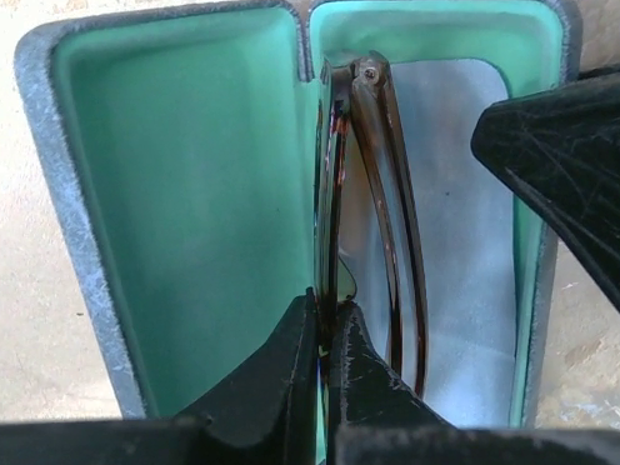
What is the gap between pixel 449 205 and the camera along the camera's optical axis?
0.16 m

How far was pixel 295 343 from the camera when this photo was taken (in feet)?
0.36

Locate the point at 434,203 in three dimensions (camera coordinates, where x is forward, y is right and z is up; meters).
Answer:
(0.159, 0.038, 0.009)

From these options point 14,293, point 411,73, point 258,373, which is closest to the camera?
point 258,373

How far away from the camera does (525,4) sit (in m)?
0.10

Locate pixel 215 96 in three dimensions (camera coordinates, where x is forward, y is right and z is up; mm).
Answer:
(131, -22, 33)

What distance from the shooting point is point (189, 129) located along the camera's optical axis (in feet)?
0.42

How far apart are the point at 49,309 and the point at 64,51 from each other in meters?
0.16

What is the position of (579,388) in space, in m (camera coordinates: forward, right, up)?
(0.185, 0.097, -0.056)

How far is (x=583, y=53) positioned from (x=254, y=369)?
0.393ft

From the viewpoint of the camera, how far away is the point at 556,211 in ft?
0.35

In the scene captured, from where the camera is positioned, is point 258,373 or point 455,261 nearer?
point 258,373

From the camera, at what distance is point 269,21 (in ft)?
0.45

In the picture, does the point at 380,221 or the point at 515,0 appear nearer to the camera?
the point at 515,0

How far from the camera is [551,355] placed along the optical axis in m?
0.18

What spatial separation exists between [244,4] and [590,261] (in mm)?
104

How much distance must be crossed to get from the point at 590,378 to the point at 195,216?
14.7 centimetres

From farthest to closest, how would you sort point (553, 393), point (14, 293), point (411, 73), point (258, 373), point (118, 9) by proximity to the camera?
1. point (14, 293)
2. point (553, 393)
3. point (118, 9)
4. point (411, 73)
5. point (258, 373)

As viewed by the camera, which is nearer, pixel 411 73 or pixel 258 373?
pixel 258 373

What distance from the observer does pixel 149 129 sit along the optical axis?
0.12 m

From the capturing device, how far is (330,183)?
123 millimetres

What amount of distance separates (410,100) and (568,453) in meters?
0.13

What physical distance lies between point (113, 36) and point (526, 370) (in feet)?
0.50
